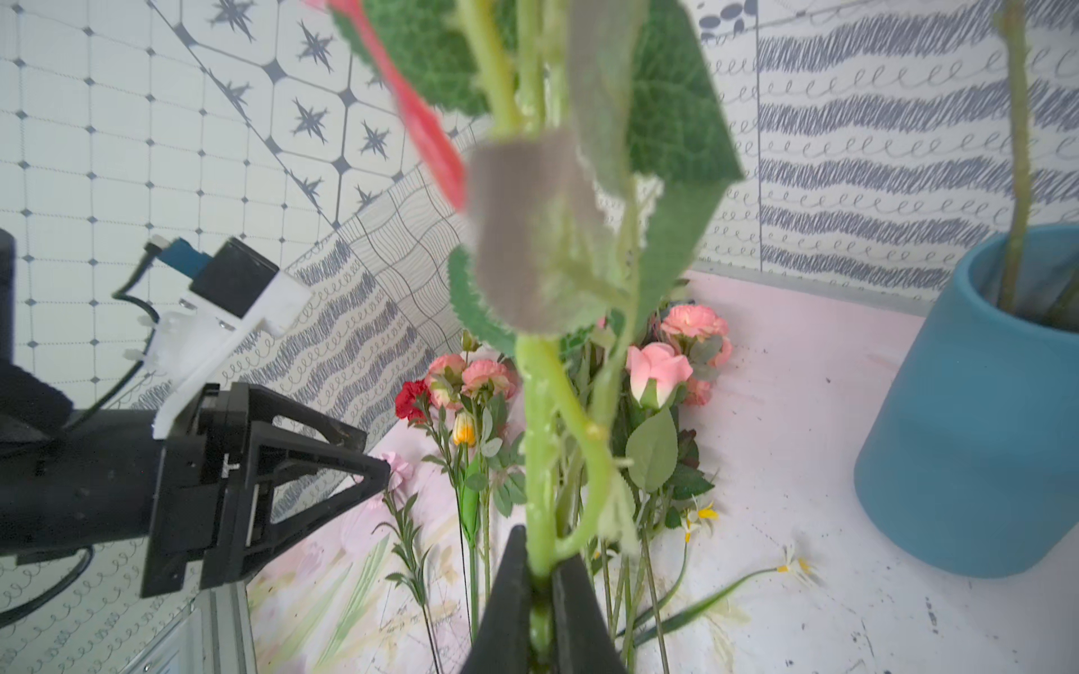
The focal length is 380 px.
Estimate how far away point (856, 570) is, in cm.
28.3
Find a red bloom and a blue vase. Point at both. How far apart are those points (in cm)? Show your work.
Red bloom: pixel (413, 389), depth ≈ 55.6 cm
Blue vase: pixel (968, 459), depth ≈ 19.6 cm
Difference across the image ≈ 40.4 cm
Depth difference = 55.6 - 19.6 = 36.0 cm
Distance = √(difference across the image² + depth difference²) = √(40.4² + 36.0²) = 54.1 cm
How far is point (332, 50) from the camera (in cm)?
47.3
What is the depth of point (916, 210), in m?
0.358
